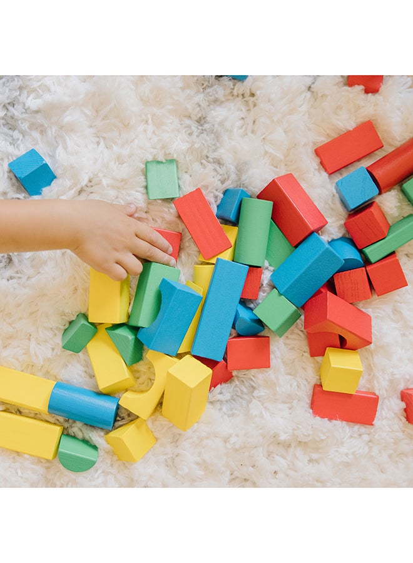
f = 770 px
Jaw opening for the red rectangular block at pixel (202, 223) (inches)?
1.2 inches
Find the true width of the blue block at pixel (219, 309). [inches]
1.3 inches
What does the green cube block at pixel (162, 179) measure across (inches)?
1.2 inches
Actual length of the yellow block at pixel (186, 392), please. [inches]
2.7 inches
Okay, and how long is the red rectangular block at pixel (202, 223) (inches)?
2.7 inches
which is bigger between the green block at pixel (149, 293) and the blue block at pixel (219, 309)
the blue block
